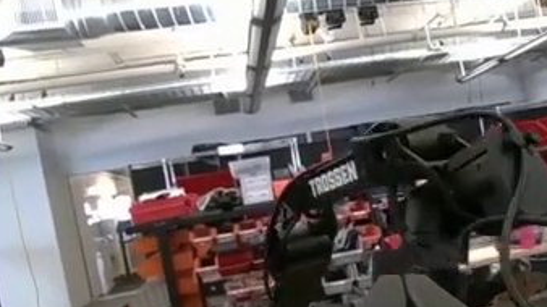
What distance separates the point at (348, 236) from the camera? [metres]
Approximately 2.316m
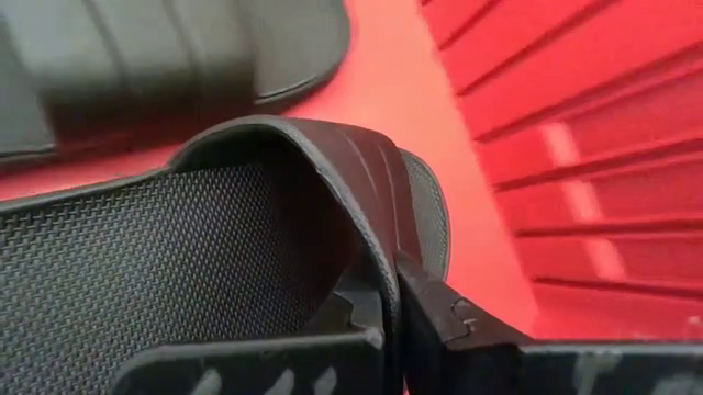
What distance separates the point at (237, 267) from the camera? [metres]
Approximately 0.146m
